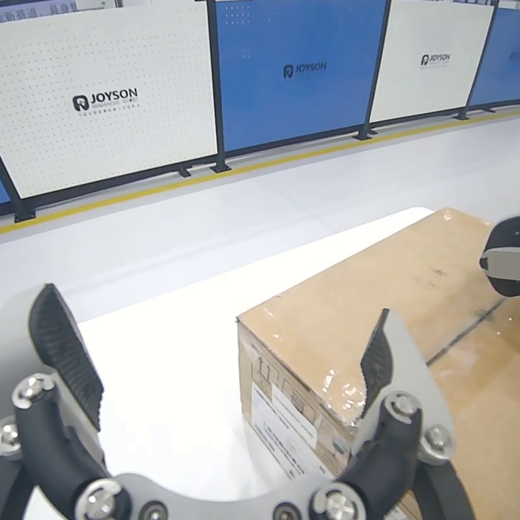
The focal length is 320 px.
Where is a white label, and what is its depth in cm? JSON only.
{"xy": [283, 405], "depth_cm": 24.7}
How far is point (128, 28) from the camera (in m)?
1.79
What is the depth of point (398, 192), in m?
2.10
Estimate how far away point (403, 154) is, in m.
2.57
